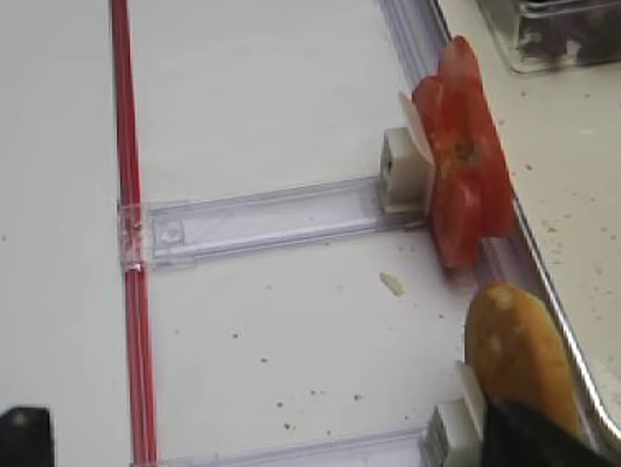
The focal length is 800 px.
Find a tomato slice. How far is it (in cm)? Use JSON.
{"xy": [455, 212], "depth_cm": 35.2}
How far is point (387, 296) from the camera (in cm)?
38.0
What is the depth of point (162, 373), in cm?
36.5
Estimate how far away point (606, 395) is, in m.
0.343
